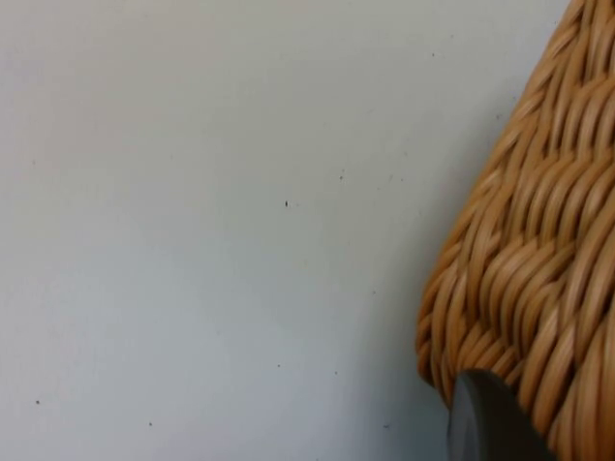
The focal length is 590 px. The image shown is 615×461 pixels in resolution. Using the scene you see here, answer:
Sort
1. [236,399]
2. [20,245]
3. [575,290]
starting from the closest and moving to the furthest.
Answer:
[575,290] → [20,245] → [236,399]

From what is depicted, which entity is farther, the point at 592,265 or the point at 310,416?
the point at 310,416

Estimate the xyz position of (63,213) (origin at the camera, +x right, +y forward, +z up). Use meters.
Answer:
(-0.070, 0.173, 0.005)

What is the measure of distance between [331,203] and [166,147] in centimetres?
6.5

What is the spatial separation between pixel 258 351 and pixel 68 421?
0.065m

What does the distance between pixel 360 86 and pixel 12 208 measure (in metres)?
0.123

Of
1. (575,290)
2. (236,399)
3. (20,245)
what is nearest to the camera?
(575,290)

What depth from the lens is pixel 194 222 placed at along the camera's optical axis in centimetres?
19.3

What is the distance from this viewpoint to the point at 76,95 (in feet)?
0.557

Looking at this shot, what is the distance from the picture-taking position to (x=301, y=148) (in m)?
0.210

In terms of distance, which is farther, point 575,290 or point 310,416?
point 310,416

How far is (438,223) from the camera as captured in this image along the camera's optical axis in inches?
9.74

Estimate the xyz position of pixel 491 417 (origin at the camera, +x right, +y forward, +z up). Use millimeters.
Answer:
(30, 96, -30)

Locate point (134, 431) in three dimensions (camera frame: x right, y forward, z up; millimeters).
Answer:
(-56, 194, -65)

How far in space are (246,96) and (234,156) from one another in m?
0.020

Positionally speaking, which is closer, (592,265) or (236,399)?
(592,265)

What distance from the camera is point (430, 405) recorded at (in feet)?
0.859

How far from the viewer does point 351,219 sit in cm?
22.5

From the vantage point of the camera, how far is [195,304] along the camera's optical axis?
198 millimetres

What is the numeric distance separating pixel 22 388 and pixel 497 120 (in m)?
0.205

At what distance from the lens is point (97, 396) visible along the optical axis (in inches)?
7.33

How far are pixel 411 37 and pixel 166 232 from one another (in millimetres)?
118

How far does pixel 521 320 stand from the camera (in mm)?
138
